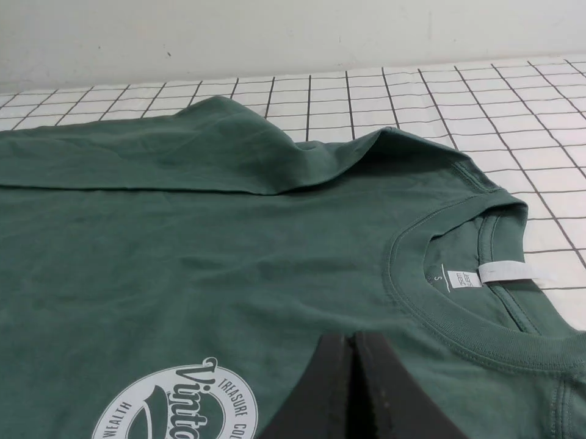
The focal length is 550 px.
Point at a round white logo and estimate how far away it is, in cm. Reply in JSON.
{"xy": [176, 403], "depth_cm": 29.6}
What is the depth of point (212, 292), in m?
0.368
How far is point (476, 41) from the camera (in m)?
0.730
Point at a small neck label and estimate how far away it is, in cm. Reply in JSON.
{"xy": [464, 278], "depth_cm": 36.9}
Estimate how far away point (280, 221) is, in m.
0.437
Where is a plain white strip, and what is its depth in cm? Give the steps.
Location: (503, 271)
Opposite edges: (478, 273), (534, 268)
Apparent size = √((534 − 478)² + (273 − 268)²) = 56 px
Physical size ≈ 3.8 cm
Depth = focal length × physical size / apparent size = 550 × 3.8 / 56 = 37.3 cm
